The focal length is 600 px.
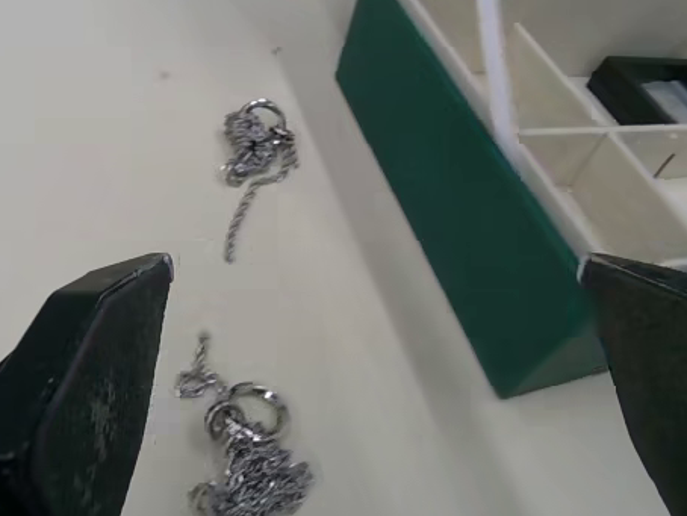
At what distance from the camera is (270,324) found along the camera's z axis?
0.631ft

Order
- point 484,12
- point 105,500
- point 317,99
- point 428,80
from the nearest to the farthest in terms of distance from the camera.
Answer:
1. point 105,500
2. point 484,12
3. point 428,80
4. point 317,99

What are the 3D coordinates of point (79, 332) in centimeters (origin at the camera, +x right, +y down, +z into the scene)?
(-3.1, 0.9, 6.9)

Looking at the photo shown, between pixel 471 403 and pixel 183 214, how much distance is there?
0.381ft

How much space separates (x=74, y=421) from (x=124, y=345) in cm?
1.7

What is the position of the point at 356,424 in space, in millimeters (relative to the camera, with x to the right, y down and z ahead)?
(4, 49, 181)

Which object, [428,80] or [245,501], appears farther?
[428,80]

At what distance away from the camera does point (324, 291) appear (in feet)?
0.674

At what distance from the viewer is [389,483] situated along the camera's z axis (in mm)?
174

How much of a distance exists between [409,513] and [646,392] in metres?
0.103

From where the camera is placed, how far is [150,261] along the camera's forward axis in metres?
0.095

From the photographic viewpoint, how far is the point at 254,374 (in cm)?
18.1

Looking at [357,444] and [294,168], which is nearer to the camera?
[357,444]

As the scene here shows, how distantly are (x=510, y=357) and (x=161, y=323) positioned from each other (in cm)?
12.3

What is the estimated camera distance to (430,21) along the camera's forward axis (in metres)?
0.215

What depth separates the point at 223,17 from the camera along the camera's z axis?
0.289 m

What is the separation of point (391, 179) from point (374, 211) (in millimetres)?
17

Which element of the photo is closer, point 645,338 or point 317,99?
point 645,338

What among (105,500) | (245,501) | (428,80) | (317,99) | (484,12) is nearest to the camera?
(105,500)

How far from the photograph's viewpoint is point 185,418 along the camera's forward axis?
169 millimetres

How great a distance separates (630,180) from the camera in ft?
0.779

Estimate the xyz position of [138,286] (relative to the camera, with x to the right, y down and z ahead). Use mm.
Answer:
(-30, 4, 86)

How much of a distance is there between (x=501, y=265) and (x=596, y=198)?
0.091 meters
